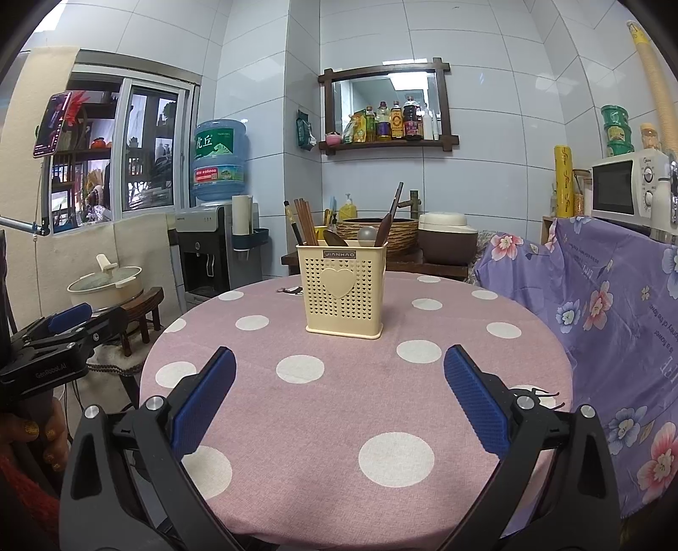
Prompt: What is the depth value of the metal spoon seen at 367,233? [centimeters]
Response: 45.3 cm or so.

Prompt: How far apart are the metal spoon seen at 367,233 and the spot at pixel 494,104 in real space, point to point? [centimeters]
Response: It's about 129.3 cm.

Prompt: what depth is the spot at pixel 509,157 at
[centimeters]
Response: Approximately 107.1 cm.

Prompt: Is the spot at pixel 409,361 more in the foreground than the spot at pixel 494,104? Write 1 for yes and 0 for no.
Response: 1

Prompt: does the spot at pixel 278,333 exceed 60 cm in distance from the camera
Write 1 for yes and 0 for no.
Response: 0

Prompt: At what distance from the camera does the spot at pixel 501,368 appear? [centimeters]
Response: It's roughly 30.6 cm from the lens.

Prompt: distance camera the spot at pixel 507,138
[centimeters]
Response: The camera is 104.5 cm from the spot at pixel 507,138.

